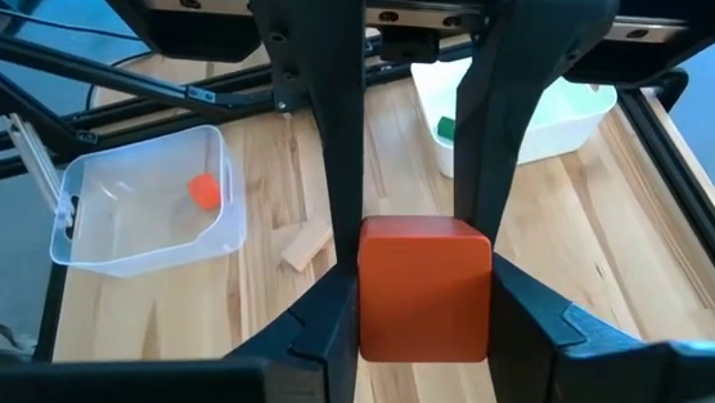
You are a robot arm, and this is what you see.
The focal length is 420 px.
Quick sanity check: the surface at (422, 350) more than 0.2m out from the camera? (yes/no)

No

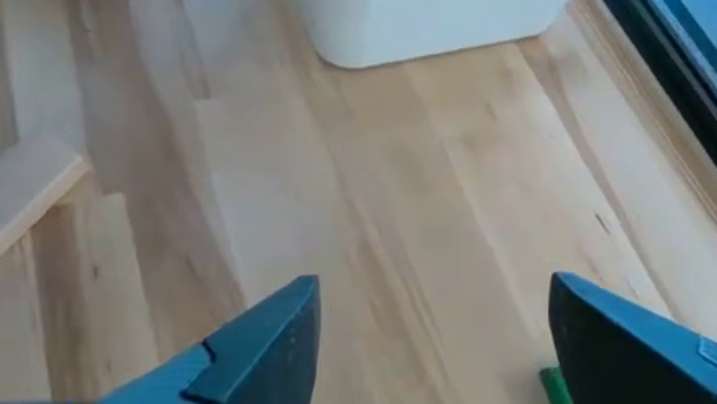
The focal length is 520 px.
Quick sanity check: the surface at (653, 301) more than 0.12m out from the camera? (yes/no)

Yes

